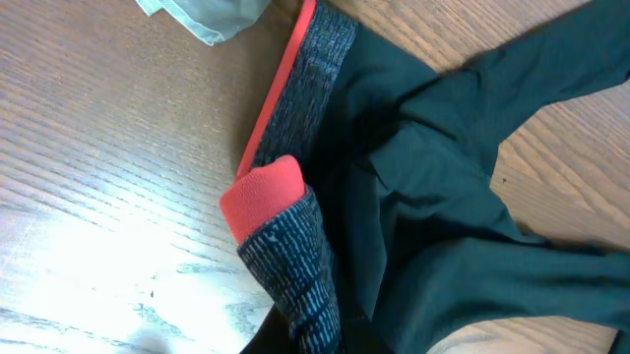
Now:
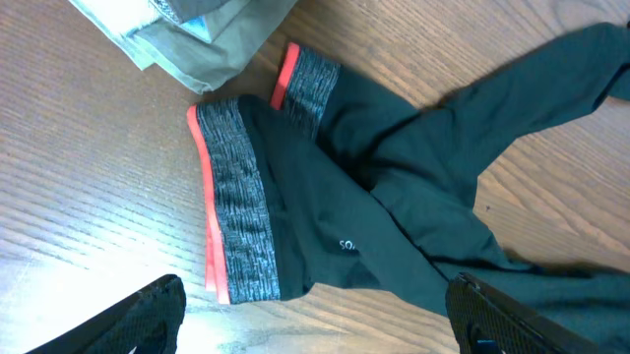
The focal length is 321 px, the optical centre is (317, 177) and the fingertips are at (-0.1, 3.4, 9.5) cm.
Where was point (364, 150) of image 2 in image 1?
[380, 116]
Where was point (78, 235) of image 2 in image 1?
[84, 189]
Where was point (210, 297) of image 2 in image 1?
[219, 258]
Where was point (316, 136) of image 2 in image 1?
[328, 98]
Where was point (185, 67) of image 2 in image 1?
[195, 13]
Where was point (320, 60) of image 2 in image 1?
[337, 16]
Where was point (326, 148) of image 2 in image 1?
[339, 113]
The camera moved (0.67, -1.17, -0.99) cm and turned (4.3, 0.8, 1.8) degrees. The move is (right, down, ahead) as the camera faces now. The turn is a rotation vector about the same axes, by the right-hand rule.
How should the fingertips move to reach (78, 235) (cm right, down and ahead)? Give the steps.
Match in image 1: (84, 189)
Lens distortion: small, but the parallax is too slight for a reliable depth
Depth ≈ 21.9 cm
Right of the camera ≈ -16.6 cm
Down from the camera ≈ 4.0 cm
From the fingertips = (right, down, depth) - fingertips = (-16.6, 4.0, 21.9) - (-0.1, 3.4, 9.5) = (-16.5, 0.6, 12.4) cm
Between the fingers? no
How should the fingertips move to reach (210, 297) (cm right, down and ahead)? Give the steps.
Match in image 1: (219, 258)
Lens distortion: small
With the camera's turn undone = (219, 258) rotated by (-4.3, -0.8, -1.8) degrees = (215, 288)
Disparity in y = 288 - 297 = -9 px, too small to triangulate
Depth ≈ 25.1 cm
Right of the camera ≈ -8.5 cm
Down from the camera ≈ 9.5 cm
From the fingertips = (right, down, depth) - fingertips = (-8.5, 9.5, 25.1) - (-0.1, 3.4, 9.5) = (-8.4, 6.1, 15.6) cm
Between the fingers? no
